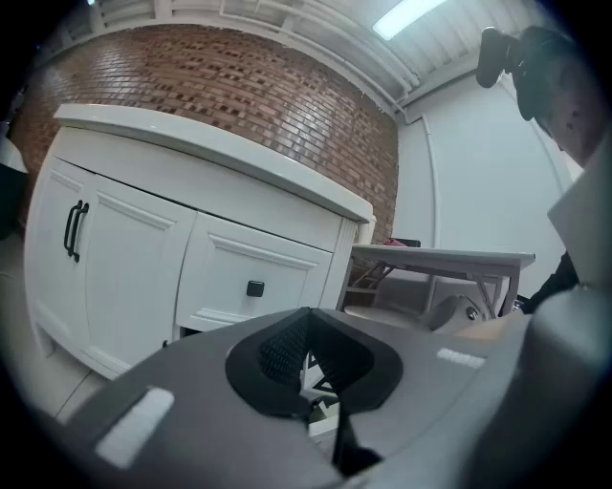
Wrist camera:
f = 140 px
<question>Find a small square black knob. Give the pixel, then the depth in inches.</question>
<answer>(253, 288), 9.8 inches</answer>
